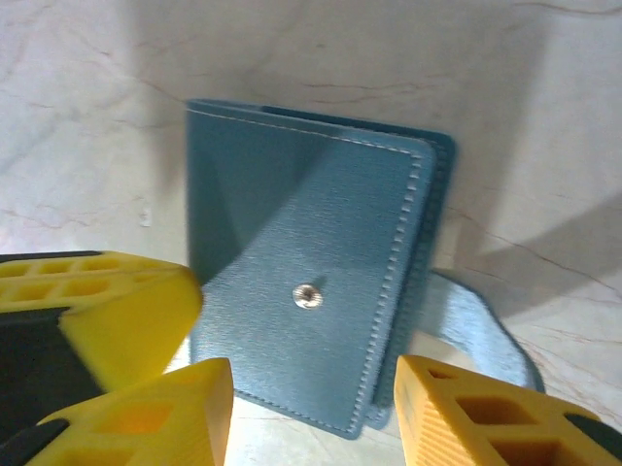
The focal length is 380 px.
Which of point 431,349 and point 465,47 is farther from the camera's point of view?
point 431,349

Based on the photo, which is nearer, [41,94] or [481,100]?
[481,100]

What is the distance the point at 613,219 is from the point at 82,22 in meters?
0.174

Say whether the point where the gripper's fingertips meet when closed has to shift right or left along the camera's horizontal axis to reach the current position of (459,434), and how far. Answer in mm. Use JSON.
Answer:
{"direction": "right", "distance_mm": 22}

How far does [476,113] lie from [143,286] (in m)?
0.099

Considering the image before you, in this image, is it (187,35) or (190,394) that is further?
(187,35)

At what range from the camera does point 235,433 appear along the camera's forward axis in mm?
183

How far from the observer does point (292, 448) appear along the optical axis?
171mm

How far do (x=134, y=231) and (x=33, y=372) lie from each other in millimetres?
80

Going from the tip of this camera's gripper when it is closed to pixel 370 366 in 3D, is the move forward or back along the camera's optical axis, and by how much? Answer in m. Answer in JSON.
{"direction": "forward", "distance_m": 0.028}

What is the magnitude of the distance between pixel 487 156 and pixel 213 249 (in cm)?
8.5

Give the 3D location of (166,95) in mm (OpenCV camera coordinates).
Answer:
(-48, -48, 130)

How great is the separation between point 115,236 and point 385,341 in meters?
0.123

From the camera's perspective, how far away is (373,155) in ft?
0.318

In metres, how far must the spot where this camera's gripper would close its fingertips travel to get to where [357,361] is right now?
0.033

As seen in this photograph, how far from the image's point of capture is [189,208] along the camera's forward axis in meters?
0.123

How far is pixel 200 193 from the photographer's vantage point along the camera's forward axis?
0.118m

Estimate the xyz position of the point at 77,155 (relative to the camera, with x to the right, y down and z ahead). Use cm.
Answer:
(-9.5, -3.3, 15.7)

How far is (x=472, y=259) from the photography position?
0.359 feet

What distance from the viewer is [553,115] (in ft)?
0.294

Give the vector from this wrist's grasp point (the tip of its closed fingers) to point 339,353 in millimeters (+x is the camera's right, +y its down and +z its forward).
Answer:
(9, 3, 30)

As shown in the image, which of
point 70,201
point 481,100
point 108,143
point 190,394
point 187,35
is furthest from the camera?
point 70,201

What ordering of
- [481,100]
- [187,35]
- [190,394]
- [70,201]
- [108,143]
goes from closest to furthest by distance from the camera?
[190,394] < [481,100] < [187,35] < [108,143] < [70,201]

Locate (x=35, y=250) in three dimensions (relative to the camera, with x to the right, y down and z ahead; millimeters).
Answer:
(-139, 8, 194)

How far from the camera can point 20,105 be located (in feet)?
0.524

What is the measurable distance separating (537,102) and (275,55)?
7.0 cm

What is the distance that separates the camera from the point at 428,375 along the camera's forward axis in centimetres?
7.8
